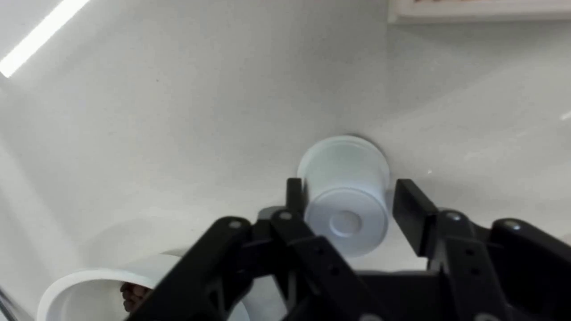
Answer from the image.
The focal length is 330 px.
longest extent of the small white cup: 6.1 cm.
the small white cup z distance from camera: 14.0 cm.
